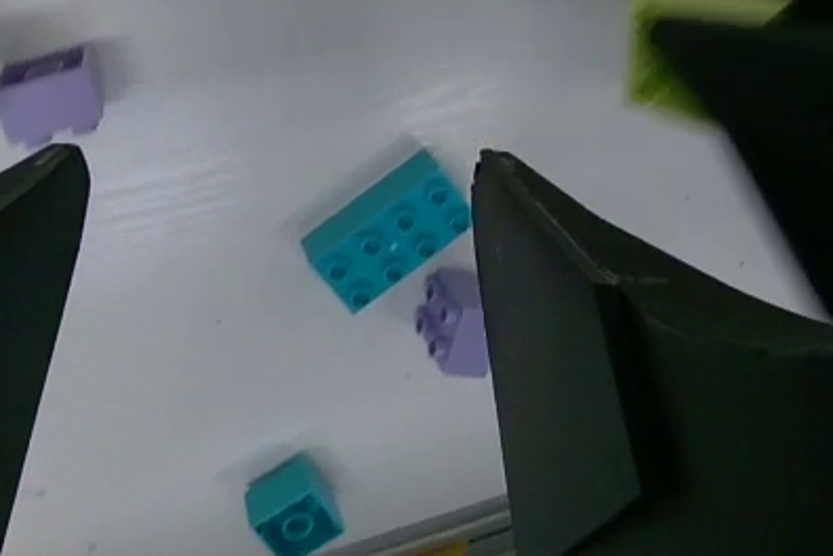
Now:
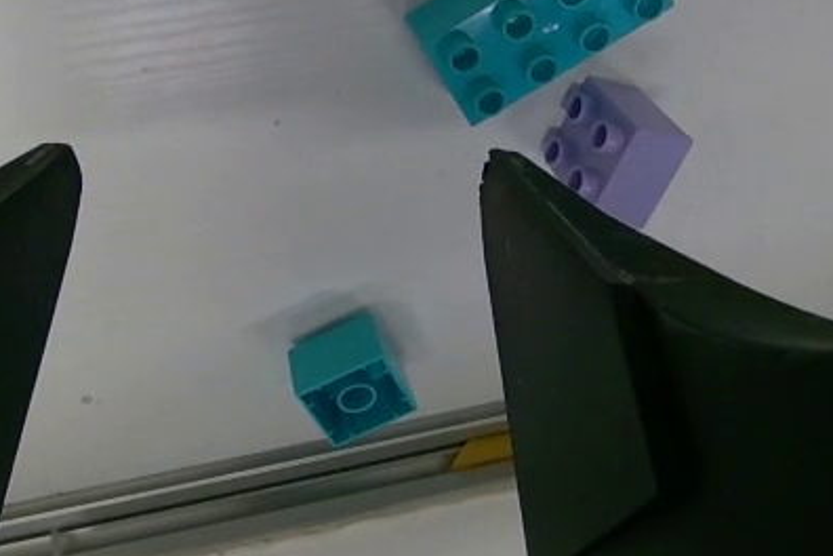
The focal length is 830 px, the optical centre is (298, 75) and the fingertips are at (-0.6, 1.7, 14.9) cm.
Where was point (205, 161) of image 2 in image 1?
[168, 347]
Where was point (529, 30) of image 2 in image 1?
[379, 248]
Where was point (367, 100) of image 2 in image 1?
[279, 300]
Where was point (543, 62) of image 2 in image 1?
[393, 267]
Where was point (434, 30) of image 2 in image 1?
[318, 251]
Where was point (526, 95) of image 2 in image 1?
[385, 291]
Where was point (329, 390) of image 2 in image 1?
[275, 521]
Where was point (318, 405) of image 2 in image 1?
[268, 534]
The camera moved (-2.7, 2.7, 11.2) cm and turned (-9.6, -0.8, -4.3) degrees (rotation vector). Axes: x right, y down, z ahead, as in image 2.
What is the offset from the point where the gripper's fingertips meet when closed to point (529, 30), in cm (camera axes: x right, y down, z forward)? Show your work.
Match in image 1: (379, 248)
Lens distortion: small
With the camera's turn undone = (379, 248) rotated by (9.6, 0.8, 4.3) degrees = (381, 113)
Disparity in x = 381 - 529 = -148 px
Pixels from centre = 381 - 298 = 83 px
Depth = (focal length * move right - pixels from centre * move ahead) / disparity = (830 * (-2.7) - 83 * 11.2) / (-148) = (-2241 - 929.6) / (-148) = -3170.6 / (-148) = 21.4 cm
Right of the camera = (x - centre x) * depth / focal length = (529 - 298) * 21.4 / 830 = 6.0 cm
Down from the camera = (y - centre y) * depth / focal length = (30 - 75) * 21.4 / 830 = -1.2 cm
Offset = (right, down, depth) - fingertips = (6.0, -1.2, 21.4) - (-0.6, 1.7, 14.9) = (6.6, -2.9, 6.5) cm
Between the fingers? no
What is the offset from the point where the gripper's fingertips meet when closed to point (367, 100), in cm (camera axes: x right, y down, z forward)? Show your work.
Match in image 1: (279, 300)
Lens distortion: small
With the camera's turn undone = (279, 300) rotated by (9.6, 0.8, 4.3) degrees = (280, 154)
Disparity in x = 280 - 367 = -87 px
Pixels from centre = 280 - 298 = -18 px
Depth = (focal length * move right - pixels from centre * move ahead) / disparity = (830 * (-2.7) - (-18) * 11.2) / (-87) = (-2241 - (-201.6)) / (-87) = -2039.4 / (-87) = 23.4 cm
Right of the camera = (x - centre x) * depth / focal length = (367 - 298) * 23.4 / 830 = 1.9 cm
Down from the camera = (y - centre y) * depth / focal length = (100 - 75) * 23.4 / 830 = 0.7 cm
Offset = (right, down, depth) - fingertips = (1.9, 0.7, 23.4) - (-0.6, 1.7, 14.9) = (2.5, -1.0, 8.5) cm
Between the fingers? no
